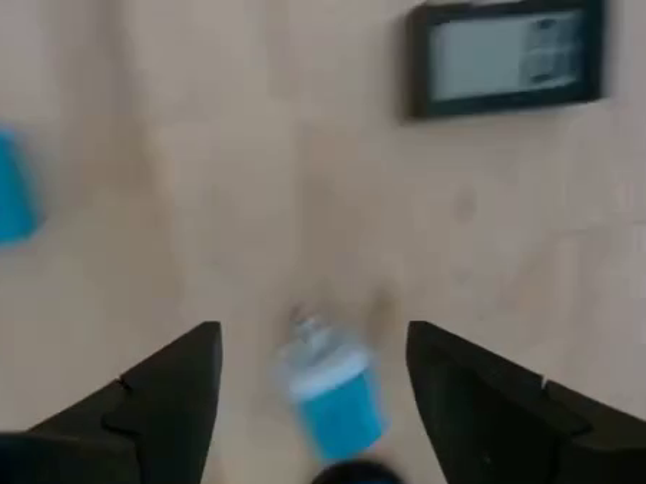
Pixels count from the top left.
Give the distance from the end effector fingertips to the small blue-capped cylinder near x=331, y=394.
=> approx 5.0 centimeters
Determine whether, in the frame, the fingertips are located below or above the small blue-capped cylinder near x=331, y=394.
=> The fingertips appear above the small blue-capped cylinder near x=331, y=394 in the frame.
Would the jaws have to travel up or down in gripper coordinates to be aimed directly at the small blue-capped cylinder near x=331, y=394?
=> The gripper should go down.
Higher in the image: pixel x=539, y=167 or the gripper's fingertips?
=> Pixel x=539, y=167 is higher in the image.
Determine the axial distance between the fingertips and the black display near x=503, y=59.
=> Around 6.1 centimeters to go.
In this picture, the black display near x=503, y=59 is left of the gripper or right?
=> Right, judging by the image.
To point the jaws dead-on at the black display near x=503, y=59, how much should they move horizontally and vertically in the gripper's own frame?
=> It's 6.3 centimeters to the right and 6.4 centimeters up in the gripper's frame.
